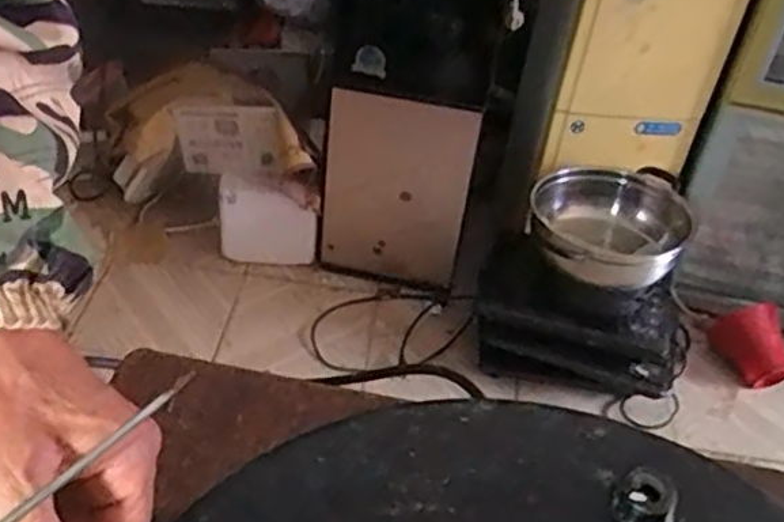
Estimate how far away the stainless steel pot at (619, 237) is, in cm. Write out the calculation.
Endpoints: (526, 225), (693, 225)
True size ≈ 27.3 cm
Apparent size = 693 - 526 = 167 px
Focal length ≈ 820 px
Distance = focal length · true size / apparent size = 820 · 27.3 / 167 = 134.0 cm
